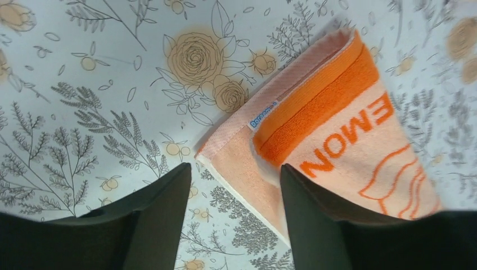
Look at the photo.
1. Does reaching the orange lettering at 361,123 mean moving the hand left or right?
Right.
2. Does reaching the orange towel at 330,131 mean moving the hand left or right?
Right.
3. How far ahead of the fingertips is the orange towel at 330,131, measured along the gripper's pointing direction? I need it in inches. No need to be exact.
About 3 in.
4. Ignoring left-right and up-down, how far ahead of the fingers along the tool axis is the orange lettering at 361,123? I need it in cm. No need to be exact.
About 8 cm.
